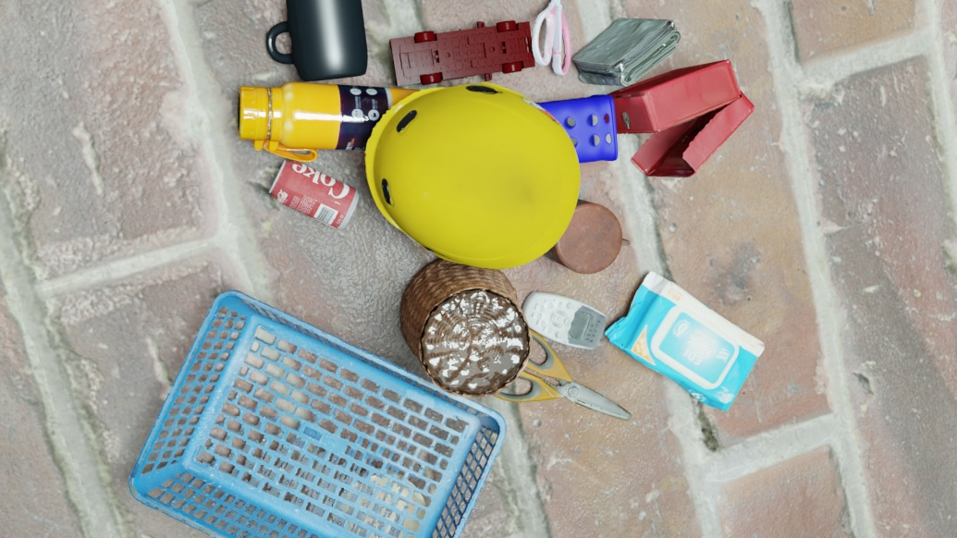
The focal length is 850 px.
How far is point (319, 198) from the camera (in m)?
0.982
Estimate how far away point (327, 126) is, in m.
0.948
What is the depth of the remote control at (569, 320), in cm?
111.6
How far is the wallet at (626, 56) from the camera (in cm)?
104.4
